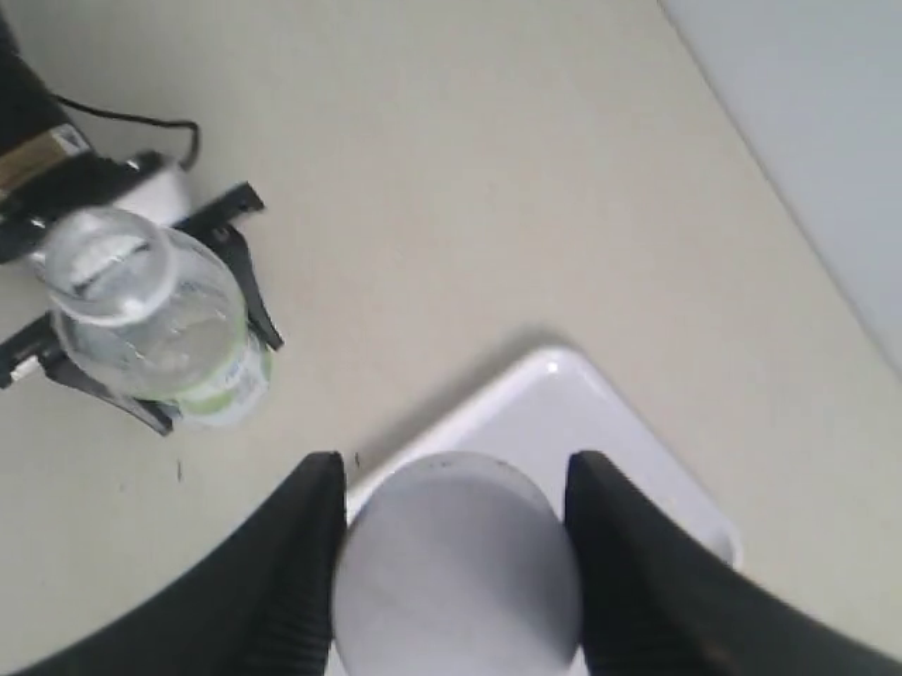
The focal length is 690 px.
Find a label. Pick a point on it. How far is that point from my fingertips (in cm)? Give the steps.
Where the fingertips would meet: at (457, 505), depth ~ 12.0 cm
Label: at (58, 144), depth ~ 35.1 cm
Ahead = object depth - fingertip depth = 35.1 - 12.0 = 23.1 cm
Right of the fingertips ~ -19.7 cm
Down from the fingertips ~ -11.7 cm
Straight-line distance = sqrt(ahead**2 + right**2 + down**2) = sqrt(23.1**2 + (-19.7)**2 + (-11.7)**2) = 32.5 cm
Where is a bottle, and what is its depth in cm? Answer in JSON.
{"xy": [148, 306], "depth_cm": 23.1}
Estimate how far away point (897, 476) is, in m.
0.49
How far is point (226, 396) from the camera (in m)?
0.35
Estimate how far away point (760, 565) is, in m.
0.45
